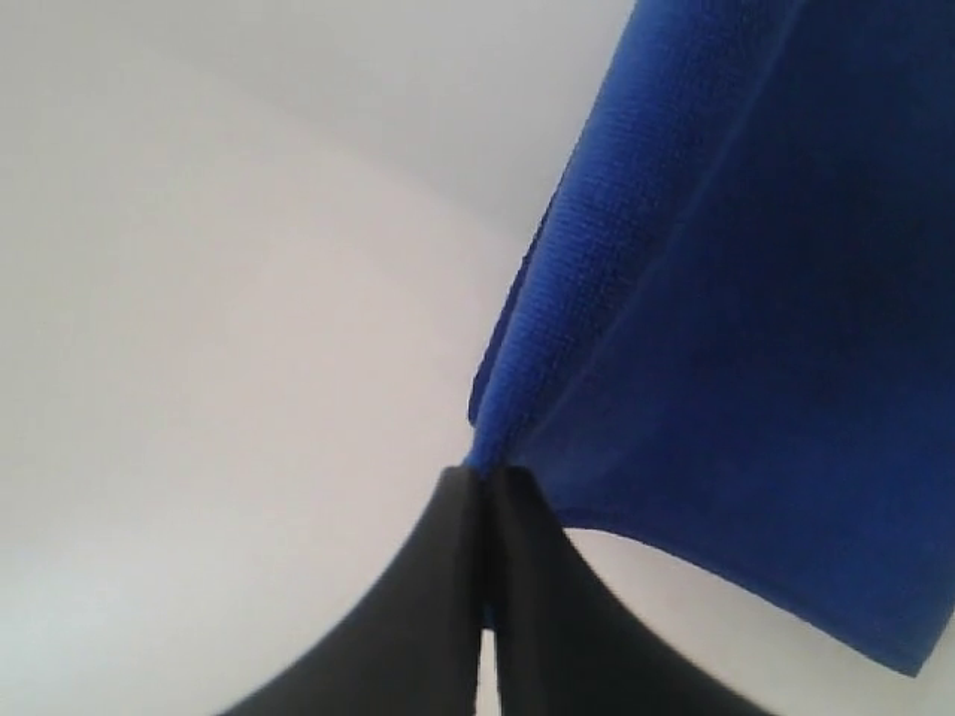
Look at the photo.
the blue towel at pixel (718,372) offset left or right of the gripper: right by 6.9 cm
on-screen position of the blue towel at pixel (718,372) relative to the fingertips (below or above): above
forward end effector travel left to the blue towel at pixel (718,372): 9.5 cm
